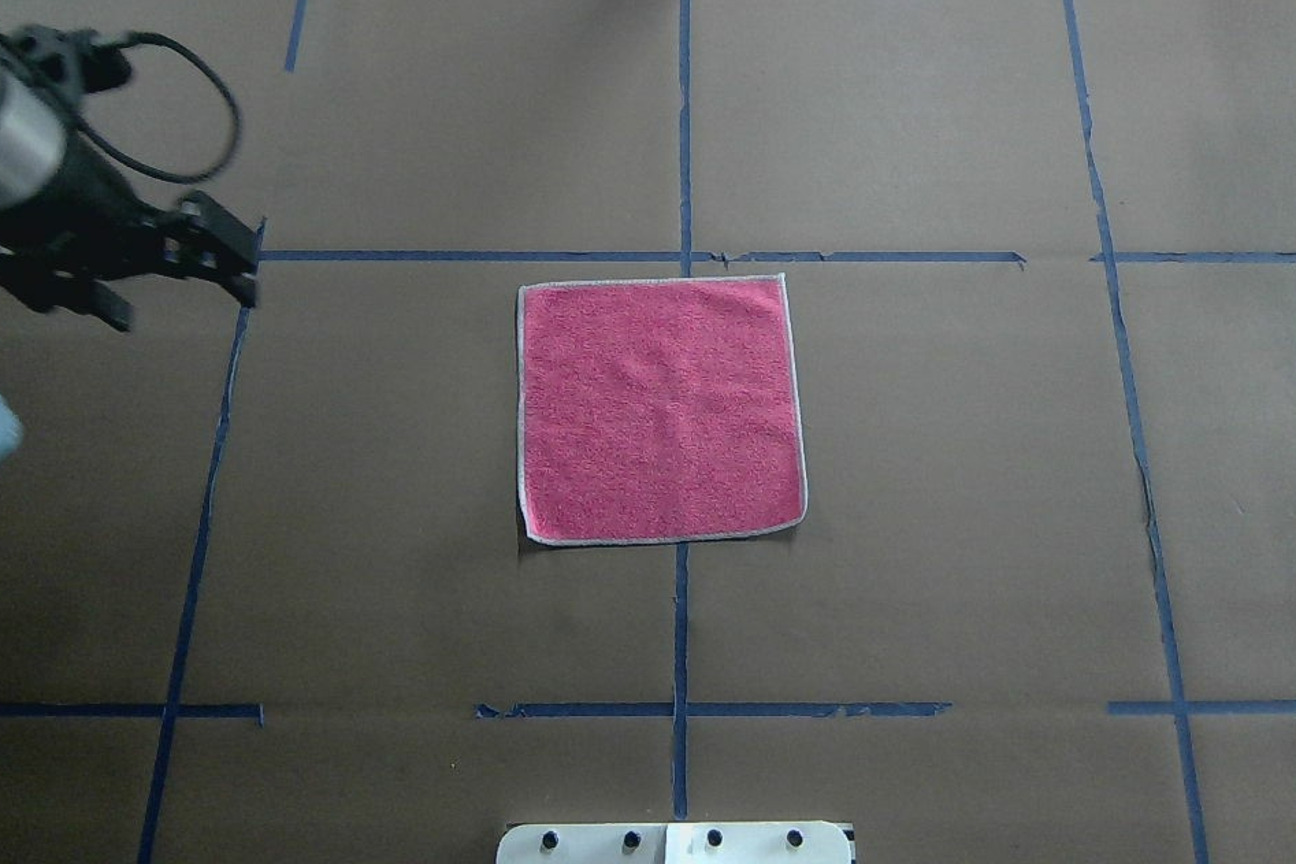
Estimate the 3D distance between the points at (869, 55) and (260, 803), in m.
0.86
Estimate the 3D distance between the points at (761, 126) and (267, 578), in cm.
60.7
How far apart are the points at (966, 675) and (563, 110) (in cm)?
64.1
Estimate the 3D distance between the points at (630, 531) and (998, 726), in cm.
33.2
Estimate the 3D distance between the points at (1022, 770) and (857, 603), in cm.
17.5
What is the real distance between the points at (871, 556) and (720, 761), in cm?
20.2
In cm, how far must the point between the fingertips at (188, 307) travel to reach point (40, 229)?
15.6
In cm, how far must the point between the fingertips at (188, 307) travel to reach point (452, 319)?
23.8
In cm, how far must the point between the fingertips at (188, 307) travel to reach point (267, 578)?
24.4
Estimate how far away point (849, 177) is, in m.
0.93
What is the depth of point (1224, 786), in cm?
73.9
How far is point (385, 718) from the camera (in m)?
0.75
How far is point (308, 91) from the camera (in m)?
0.95
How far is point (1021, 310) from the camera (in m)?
0.89
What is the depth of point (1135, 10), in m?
1.00
